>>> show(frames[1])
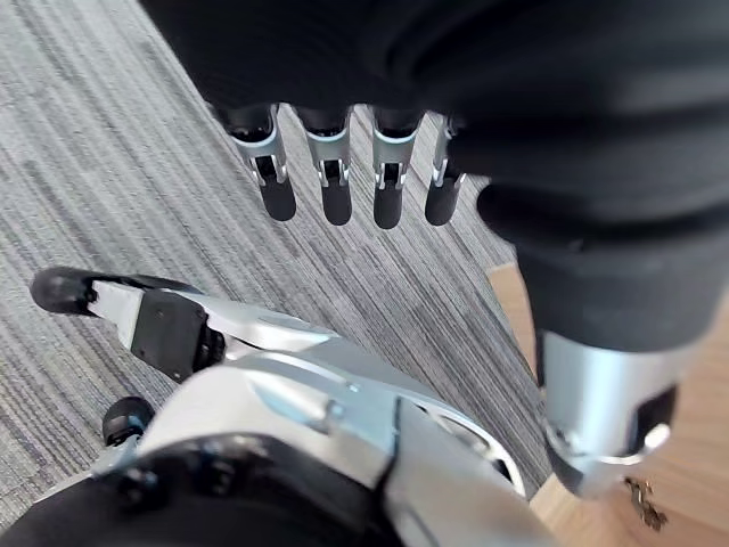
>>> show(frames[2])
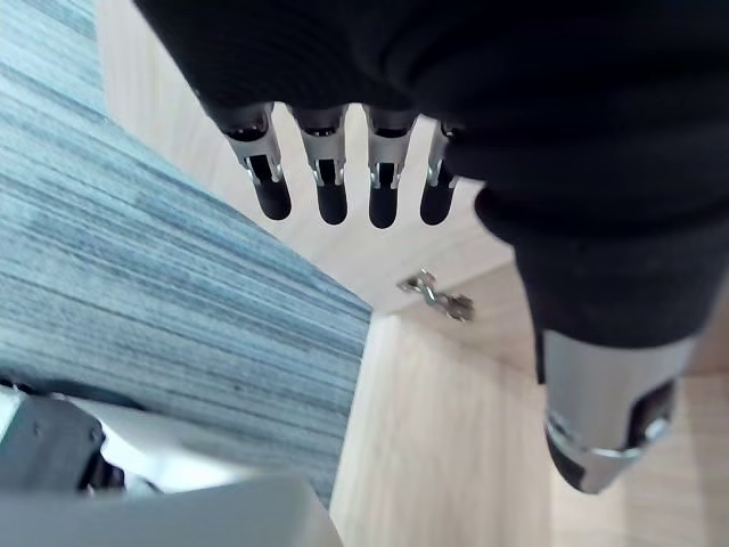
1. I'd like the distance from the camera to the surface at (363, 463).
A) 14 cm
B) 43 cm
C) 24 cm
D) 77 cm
B
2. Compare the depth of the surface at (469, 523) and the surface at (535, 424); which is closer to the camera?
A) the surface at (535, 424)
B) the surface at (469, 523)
B
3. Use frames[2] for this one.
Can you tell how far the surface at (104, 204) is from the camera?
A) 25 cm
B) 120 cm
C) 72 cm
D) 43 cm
D
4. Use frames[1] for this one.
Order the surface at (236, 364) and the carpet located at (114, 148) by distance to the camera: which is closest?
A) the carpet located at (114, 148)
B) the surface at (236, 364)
B
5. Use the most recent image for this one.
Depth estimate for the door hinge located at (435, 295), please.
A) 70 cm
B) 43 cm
B
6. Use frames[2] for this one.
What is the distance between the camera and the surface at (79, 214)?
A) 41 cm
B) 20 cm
A
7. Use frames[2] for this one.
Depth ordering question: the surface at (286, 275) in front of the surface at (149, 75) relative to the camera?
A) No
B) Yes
A
